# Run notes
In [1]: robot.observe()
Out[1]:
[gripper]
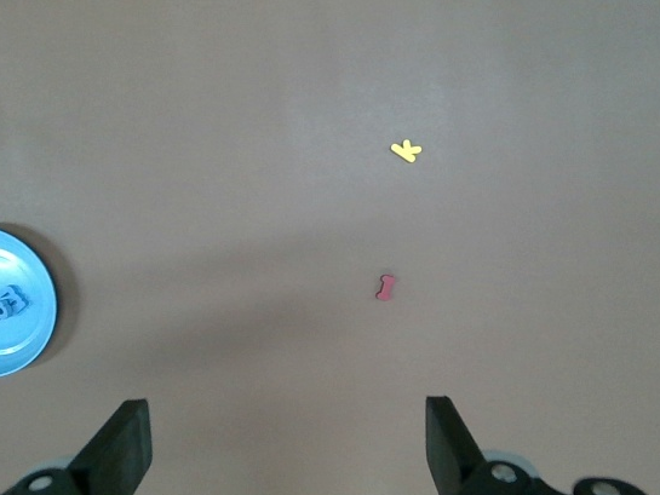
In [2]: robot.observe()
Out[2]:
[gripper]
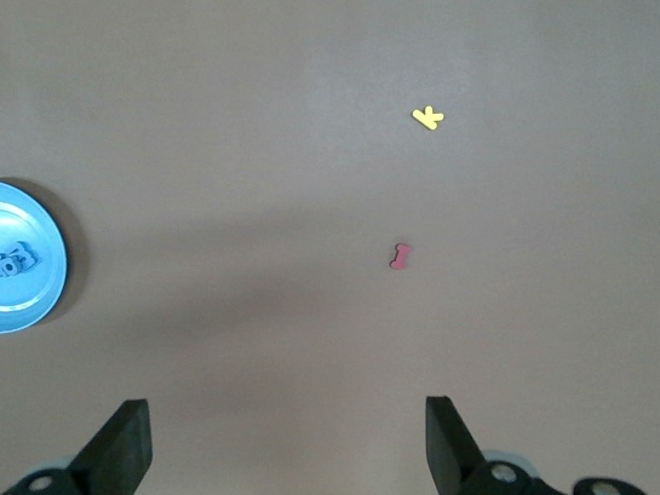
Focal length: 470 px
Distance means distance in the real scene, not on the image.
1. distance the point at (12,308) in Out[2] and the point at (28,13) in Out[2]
0.369 metres
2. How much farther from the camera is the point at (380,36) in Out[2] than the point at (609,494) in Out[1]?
0.455 metres
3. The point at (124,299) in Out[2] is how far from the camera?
0.611 metres
